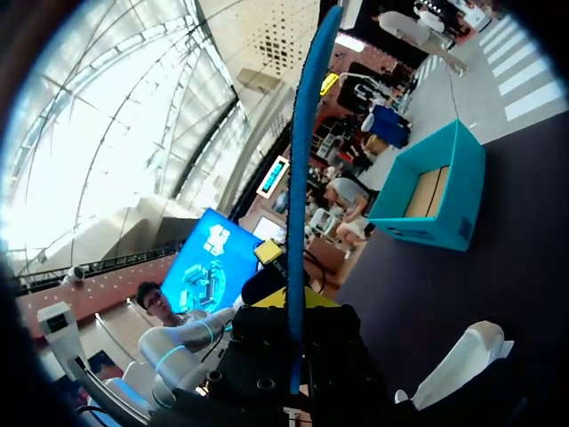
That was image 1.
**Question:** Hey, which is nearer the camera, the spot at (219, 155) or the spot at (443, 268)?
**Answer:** spot at (443, 268)

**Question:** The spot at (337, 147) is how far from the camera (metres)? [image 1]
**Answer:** 5.09

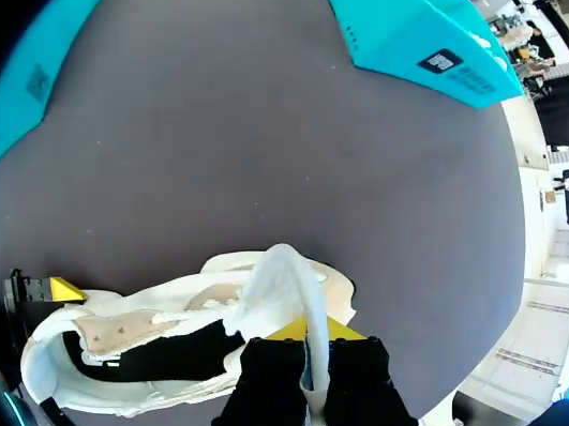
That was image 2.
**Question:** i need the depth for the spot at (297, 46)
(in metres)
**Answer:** 0.22

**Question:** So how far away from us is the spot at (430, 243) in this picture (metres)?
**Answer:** 0.26

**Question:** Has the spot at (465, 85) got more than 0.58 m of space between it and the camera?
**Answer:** Nope

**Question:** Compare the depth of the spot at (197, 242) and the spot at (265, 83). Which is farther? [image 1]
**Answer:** spot at (265, 83)

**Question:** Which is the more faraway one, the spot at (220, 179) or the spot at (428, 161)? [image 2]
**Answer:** spot at (428, 161)

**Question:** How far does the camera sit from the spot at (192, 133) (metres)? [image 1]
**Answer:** 4.73

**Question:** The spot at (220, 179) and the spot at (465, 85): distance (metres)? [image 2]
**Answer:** 0.41

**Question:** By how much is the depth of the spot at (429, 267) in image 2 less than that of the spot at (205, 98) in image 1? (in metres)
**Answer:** 4.19

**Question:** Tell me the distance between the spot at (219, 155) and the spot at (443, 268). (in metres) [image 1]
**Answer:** 6.74

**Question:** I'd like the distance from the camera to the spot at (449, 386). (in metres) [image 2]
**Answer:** 0.28

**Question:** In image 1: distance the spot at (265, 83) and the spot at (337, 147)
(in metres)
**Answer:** 3.42

